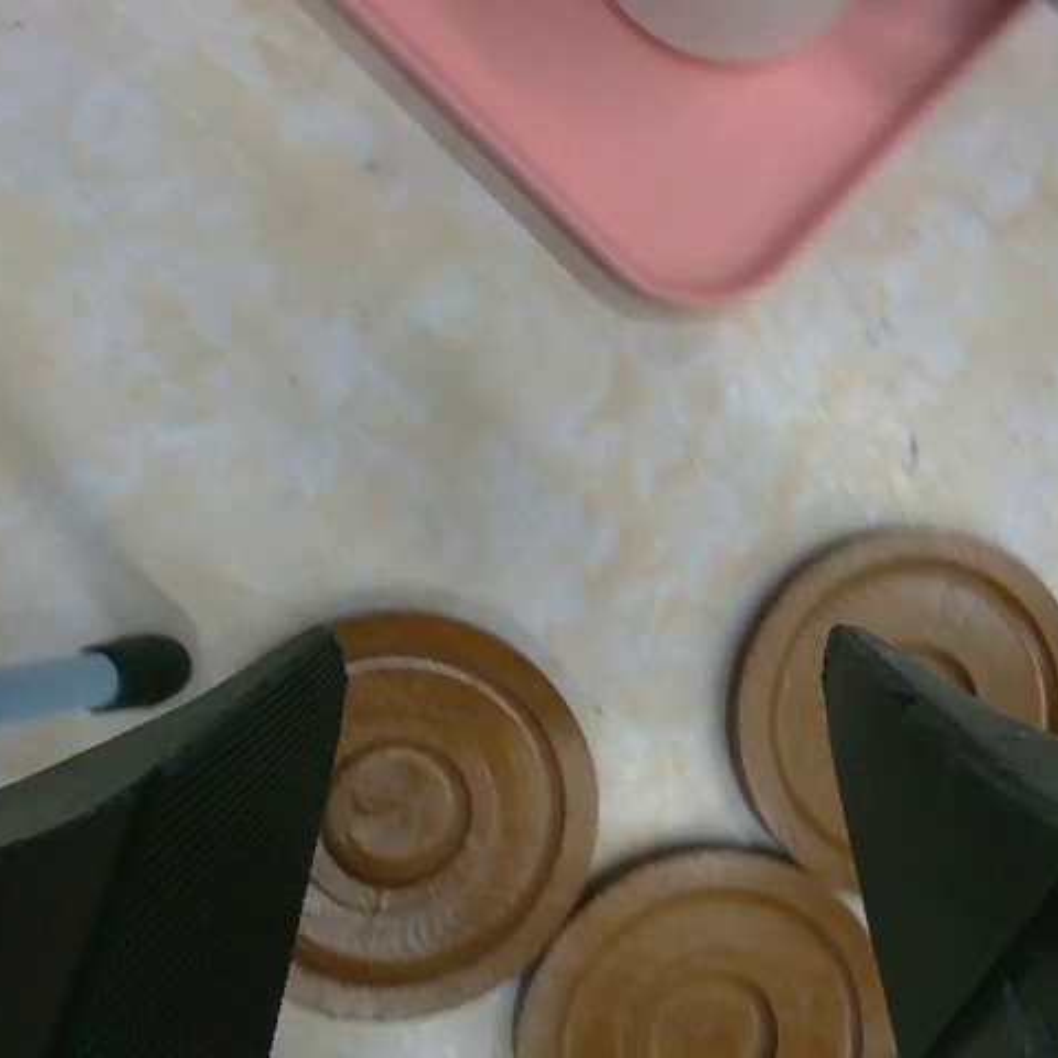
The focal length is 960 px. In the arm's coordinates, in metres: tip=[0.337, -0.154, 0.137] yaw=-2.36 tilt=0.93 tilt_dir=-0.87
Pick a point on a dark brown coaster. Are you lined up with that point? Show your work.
Dark brown coaster: pixel (452, 858)
Going straight down, the gripper lands at: (537, 620)
Gap right in the image ≈ -0.024 m
Gap up in the image ≈ -0.065 m
Image right, in the arm's axes = (cos(yaw), sin(yaw)) = (cos(-2.36), sin(-2.36)) = (-0.710, -0.704)
Image up, in the arm's axes = (-sin(yaw), cos(yaw)) = (0.704, -0.710)
Move = gap right × image right + gap up × image up = -0.024 × (-0.710, -0.704) + (-0.065) × (0.704, -0.710) = (-0.029, 0.063) m
New position = tip + move = (0.337, -0.154) + (-0.029, 0.063) = (0.308, -0.091) m
Length of the move = √((-0.029)² + 0.063²) = 0.069 m
Lined up (within 0.02 m)? 0.069 ≥ 0.02, so no
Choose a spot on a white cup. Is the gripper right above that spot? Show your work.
White cup: pixel (719, 42)
Going straight down, the gripper lands at: (537, 620)
Gap right in the image ≈ 0.048 m
Gap up in the image ≈ 0.159 m
Image right, in the arm's axes = (cos(yaw), sin(yaw)) = (cos(-2.36), sin(-2.36)) = (-0.710, -0.704)
Image up, in the arm's axes = (-sin(yaw), cos(yaw)) = (0.704, -0.710)
Move = gap right × image right + gap up × image up = 0.048 × (-0.710, -0.704) + 0.159 × (0.704, -0.710) = (0.078, -0.147) m
New position = tip + move = (0.337, -0.154) + (0.078, -0.147) = (0.415, -0.301) m
Length of the move = √(0.078² + (-0.147)²) = 0.166 m
Lined up (within 0.02 m)? 0.166 ≥ 0.02, so no
